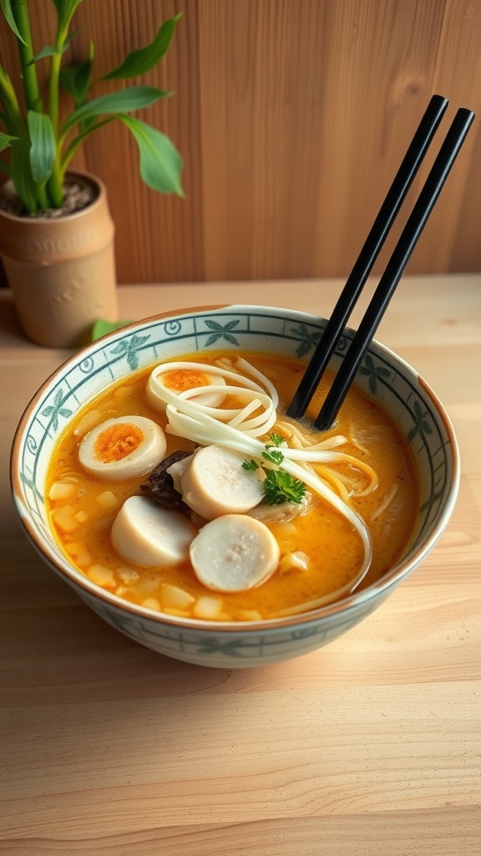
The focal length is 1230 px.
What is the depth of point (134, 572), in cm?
51.7
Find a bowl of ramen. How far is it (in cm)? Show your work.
Position in the image: (230, 484)
Opposite edges: (11, 470), (453, 497)
Apparent size = sqrt((453 - 11)**2 + (497 - 470)**2) = 443 px
True size ~ 19.5 cm
Depth = focal length * true size / apparent size = 1230 * 19.5 / 443 = 54.1 cm
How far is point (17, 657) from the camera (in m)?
0.536
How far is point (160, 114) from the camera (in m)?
0.686
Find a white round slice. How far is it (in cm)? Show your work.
Position in the image: (234, 553)
Opposite edges: (190, 559), (278, 547)
Apparent size = sqrt((278 - 190)**2 + (559 - 547)**2) = 89 px
True size ~ 3.7 cm
Depth = focal length * true size / apparent size = 1230 * 3.7 / 89 = 51.1 cm
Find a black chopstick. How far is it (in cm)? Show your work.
Position in the image: (397, 266)
Opposite edges: (319, 428), (468, 109)
Apparent size = sqrt((468 - 319)**2 + (428 - 109)**2) = 352 px
True size ~ 15.7 cm
Depth = focal length * true size / apparent size = 1230 * 15.7 / 352 = 54.9 cm
